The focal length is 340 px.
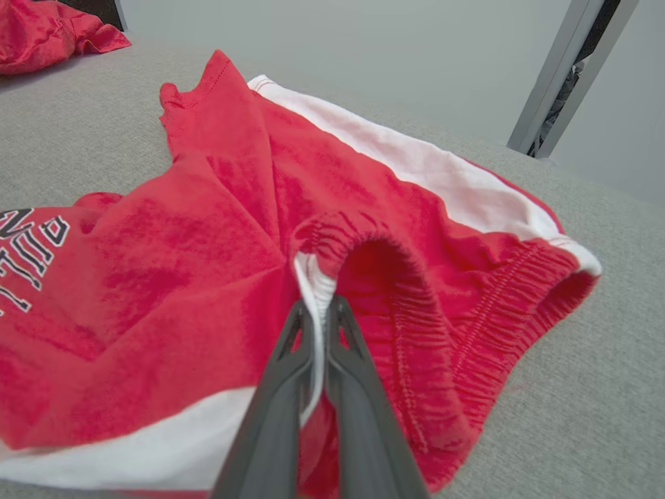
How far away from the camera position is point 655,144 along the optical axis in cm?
46.2

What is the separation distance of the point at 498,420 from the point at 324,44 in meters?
0.648

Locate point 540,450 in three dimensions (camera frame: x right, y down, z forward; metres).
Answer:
(0.076, 0.073, 0.127)

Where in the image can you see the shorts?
(204,292)

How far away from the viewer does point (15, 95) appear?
0.932ft

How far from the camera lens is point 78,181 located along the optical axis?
0.662 feet

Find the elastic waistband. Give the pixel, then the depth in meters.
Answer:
(316, 277), 0.091 meters

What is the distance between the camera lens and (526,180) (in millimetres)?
263

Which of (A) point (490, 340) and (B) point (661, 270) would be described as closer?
(A) point (490, 340)

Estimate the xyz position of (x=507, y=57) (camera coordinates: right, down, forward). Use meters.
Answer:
(0.244, -0.268, 0.487)

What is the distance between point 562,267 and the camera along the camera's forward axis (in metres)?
0.126

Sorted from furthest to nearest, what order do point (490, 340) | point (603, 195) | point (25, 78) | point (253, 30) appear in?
point (253, 30) → point (25, 78) → point (603, 195) → point (490, 340)

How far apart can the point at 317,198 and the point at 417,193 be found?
0.060 metres

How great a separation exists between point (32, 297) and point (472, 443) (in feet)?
0.540

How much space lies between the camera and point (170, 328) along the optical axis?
3.96 inches

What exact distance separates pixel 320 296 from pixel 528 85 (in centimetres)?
55.2

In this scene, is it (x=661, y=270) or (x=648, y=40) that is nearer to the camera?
(x=661, y=270)

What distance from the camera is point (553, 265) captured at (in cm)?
12.8

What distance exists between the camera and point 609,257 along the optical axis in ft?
0.682
